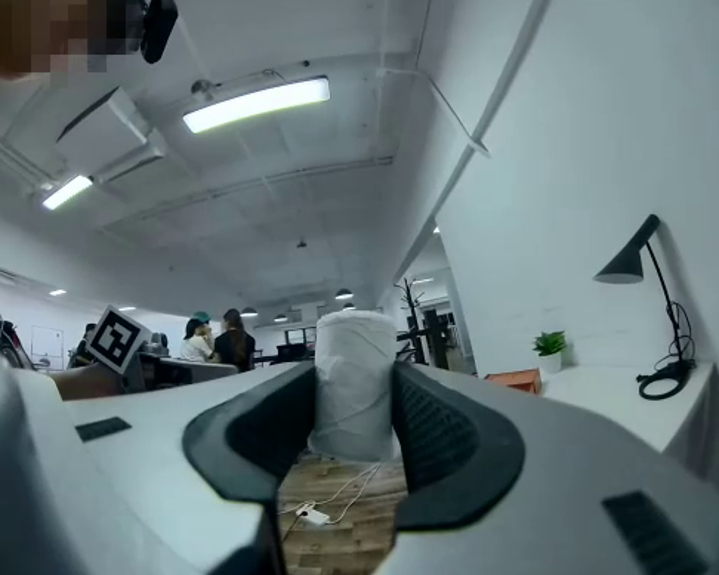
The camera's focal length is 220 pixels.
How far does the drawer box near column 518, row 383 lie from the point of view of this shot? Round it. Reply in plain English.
The drawer box near column 518, row 383 sits about 0.8m away.
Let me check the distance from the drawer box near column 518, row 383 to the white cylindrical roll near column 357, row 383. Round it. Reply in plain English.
About 1.0m apart.
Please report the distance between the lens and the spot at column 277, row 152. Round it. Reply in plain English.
Roughly 2.5m from the viewpoint.
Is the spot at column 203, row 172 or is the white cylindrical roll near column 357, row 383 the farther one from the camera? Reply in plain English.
That's the spot at column 203, row 172.
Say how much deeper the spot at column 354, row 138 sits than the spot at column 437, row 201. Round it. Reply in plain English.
My estimate is 0.6m.
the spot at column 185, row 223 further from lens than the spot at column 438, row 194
yes
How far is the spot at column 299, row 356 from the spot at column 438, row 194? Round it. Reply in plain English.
I get 2.0m.
